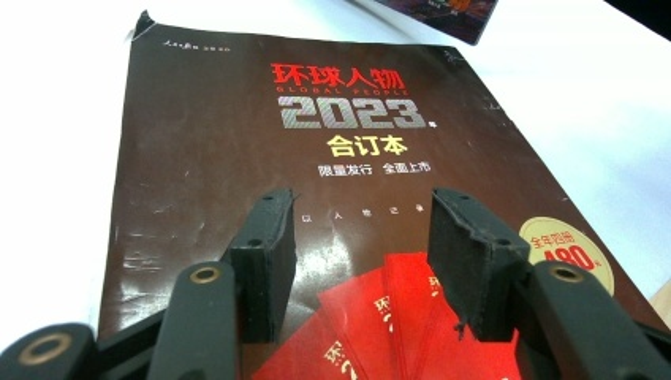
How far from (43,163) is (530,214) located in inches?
8.22

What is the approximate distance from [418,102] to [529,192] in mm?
78

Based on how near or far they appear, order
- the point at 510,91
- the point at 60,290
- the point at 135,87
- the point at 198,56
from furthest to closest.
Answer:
the point at 510,91
the point at 198,56
the point at 135,87
the point at 60,290

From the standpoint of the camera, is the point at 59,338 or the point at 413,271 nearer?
the point at 59,338

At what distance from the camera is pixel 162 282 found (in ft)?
0.353

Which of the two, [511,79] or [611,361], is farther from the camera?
[511,79]

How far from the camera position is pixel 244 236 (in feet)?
0.242

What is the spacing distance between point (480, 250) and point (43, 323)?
4.60 inches

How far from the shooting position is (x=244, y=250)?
0.069m

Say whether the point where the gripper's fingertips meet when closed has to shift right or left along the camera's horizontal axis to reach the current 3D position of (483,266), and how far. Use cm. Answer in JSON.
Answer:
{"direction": "right", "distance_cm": 2.1}

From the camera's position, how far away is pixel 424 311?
12.3 centimetres

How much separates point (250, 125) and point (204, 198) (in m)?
0.045

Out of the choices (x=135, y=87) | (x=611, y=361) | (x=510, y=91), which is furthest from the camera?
(x=510, y=91)

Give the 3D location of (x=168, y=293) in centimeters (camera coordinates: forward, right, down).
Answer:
(10.6, -5.2, 3.2)

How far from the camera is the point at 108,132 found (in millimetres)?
139

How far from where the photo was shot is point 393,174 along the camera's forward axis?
161mm

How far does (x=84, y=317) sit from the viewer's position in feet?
0.321

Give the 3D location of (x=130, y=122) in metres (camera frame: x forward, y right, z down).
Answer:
(0.142, -0.085, -0.028)

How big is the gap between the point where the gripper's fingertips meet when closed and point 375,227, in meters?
0.029

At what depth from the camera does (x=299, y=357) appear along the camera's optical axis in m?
0.105

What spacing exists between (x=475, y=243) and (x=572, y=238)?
0.122m

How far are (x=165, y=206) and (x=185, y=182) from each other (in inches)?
0.50

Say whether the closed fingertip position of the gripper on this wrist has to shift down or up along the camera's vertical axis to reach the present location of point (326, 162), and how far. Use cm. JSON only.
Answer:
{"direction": "up", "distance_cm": 2.0}

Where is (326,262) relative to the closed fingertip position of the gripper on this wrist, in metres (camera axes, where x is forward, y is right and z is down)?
(0.013, -0.013, 0.019)

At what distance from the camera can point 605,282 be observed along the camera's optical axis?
0.150 m

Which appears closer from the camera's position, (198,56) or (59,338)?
(59,338)

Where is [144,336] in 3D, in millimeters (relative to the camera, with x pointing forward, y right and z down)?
(63, -35, 27)
